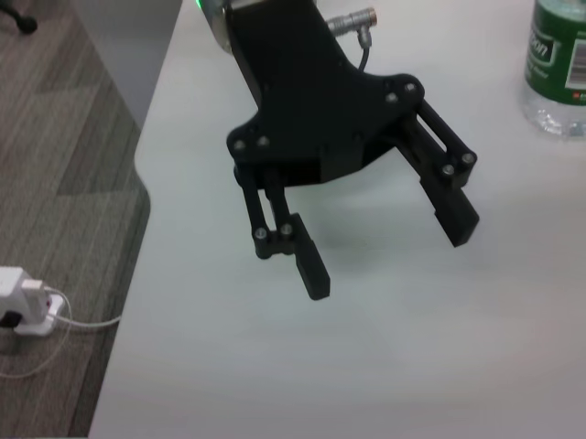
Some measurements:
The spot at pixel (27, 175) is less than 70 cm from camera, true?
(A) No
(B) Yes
A
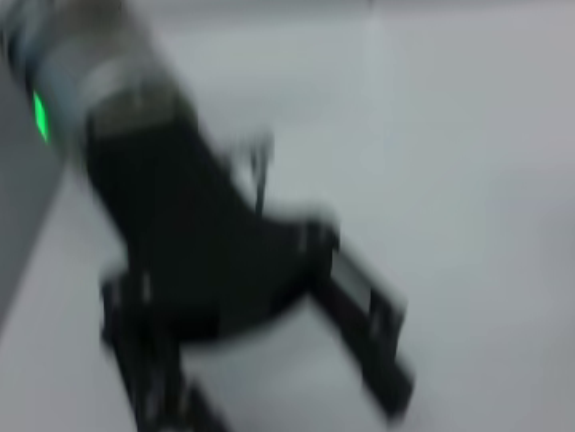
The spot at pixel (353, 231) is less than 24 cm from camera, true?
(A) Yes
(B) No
B
